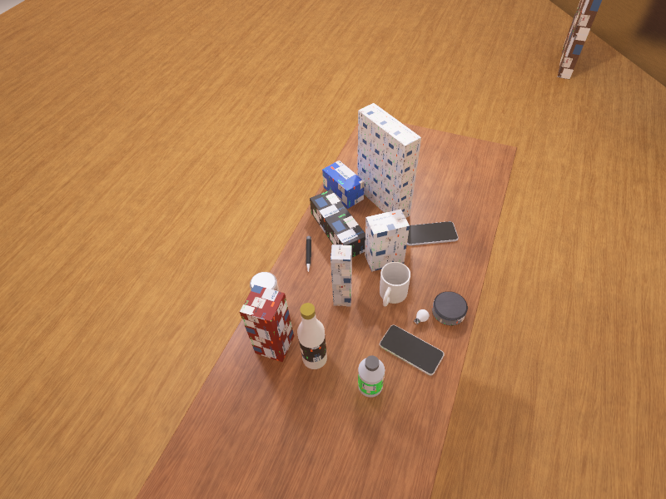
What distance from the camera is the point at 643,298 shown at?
88.10 inches

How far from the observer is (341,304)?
3.939 ft

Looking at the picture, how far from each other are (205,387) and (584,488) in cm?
153.4

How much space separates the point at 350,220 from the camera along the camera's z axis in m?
1.297

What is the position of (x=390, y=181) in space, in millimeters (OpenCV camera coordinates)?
(160, -190, 1286)

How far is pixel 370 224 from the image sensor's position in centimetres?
116.2

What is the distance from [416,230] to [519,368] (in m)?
1.080

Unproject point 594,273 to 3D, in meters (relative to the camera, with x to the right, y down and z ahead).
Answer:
(1.333, 0.121, 2.339)

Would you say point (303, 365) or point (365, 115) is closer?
point (303, 365)

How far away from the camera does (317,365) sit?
1087 millimetres

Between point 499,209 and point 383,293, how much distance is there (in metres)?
0.489

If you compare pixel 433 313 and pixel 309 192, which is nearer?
pixel 433 313

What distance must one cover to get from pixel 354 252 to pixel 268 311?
15.47 inches

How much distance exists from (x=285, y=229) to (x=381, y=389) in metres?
1.643

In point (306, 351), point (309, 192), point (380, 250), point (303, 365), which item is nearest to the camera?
point (306, 351)

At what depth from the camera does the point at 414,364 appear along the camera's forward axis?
3.579 ft

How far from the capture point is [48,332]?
223.7cm

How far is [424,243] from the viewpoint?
1317 millimetres

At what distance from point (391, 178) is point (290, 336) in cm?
50.9

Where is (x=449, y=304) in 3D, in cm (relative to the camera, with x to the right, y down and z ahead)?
(29.5, 13.9, 115.7)

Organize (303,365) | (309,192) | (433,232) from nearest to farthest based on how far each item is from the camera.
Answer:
(303,365), (433,232), (309,192)

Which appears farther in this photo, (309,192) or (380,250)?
(309,192)

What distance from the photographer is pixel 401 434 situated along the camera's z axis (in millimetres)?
1002
